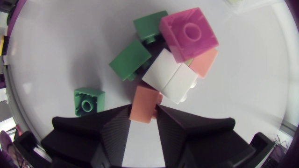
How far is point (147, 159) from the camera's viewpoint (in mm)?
127

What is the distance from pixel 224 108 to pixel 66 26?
262 mm

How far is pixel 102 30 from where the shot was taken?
11.1cm

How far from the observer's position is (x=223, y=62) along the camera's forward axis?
11.3cm

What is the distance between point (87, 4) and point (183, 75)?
0.508 feet

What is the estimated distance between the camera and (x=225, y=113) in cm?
12.0

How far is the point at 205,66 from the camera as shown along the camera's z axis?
8.3 centimetres

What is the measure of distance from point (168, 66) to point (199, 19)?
0.045 meters

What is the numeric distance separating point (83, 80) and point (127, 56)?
0.074 m

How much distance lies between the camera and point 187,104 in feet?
0.389

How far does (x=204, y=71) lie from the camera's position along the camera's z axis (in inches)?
3.31

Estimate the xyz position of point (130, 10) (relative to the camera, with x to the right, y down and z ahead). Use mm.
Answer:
(-18, -83, 109)

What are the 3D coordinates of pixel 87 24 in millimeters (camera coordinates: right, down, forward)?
(-75, -71, 110)

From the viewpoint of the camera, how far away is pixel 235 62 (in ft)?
0.370

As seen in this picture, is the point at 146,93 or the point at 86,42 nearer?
the point at 146,93

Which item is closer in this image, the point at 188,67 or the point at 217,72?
the point at 188,67

